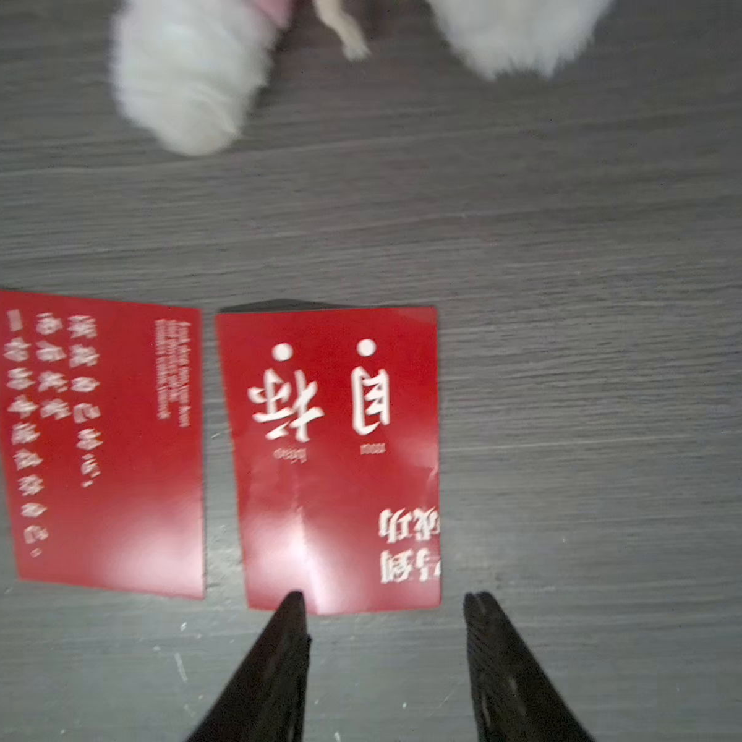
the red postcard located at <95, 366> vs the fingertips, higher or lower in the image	Higher
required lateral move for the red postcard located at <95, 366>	Left
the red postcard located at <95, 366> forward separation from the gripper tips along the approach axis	10.7 centimetres
